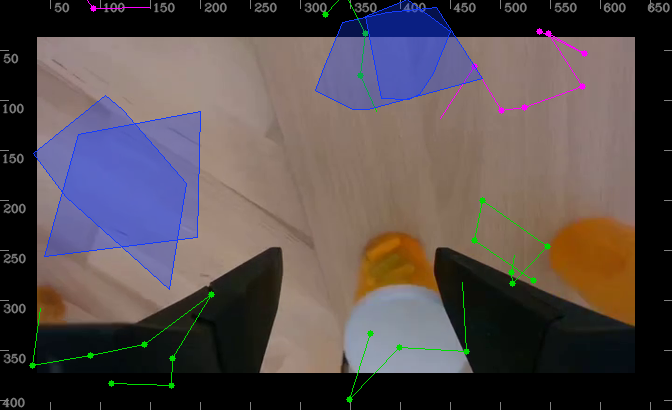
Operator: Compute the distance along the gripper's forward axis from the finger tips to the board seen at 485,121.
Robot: 5.3 cm
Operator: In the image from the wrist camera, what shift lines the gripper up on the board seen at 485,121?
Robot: right 6.2 cm / up 4.4 cm
